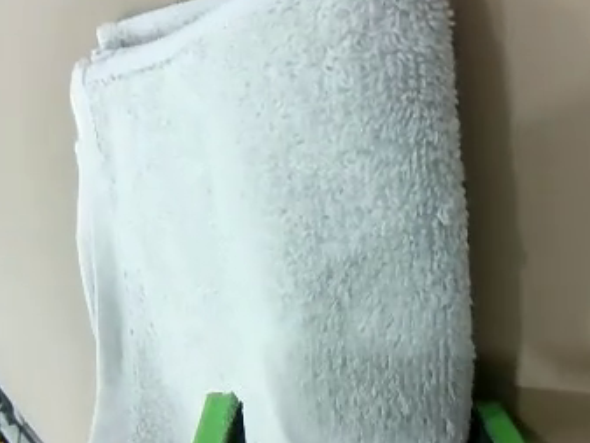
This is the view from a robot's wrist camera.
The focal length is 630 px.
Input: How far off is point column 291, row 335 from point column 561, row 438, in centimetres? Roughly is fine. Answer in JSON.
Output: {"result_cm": 6}
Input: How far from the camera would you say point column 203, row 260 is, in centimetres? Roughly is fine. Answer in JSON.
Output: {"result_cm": 18}
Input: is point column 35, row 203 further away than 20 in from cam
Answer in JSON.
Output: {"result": false}
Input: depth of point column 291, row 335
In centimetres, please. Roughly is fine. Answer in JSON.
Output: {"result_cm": 14}
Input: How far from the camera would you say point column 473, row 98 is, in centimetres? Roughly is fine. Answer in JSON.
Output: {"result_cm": 12}
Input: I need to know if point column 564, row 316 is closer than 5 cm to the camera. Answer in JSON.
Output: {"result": false}
